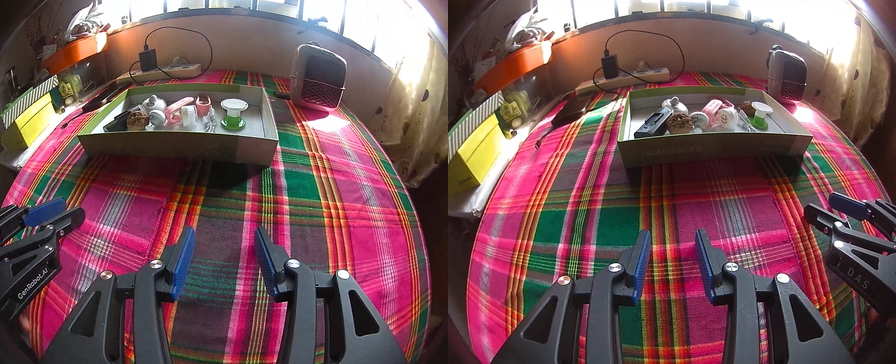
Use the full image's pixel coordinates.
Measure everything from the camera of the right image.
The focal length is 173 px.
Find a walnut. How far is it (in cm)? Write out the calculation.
Position in the image: (678, 123)
Edges: (666, 124), (691, 122)
Apparent size = √((691 - 666)² + (124 - 122)²) = 25 px
Physical size ≈ 2.9 cm
Depth = focal length × physical size / apparent size = 173 × 2.9 / 25 = 20.1 cm
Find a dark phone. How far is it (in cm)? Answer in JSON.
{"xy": [571, 111], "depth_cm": 27.0}
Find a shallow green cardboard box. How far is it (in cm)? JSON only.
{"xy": [711, 147], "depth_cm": 16.6}
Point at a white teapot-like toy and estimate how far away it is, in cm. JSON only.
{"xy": [675, 104], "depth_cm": 22.6}
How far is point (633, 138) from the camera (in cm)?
20.8
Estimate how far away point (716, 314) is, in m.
0.09
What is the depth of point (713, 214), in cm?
14.1
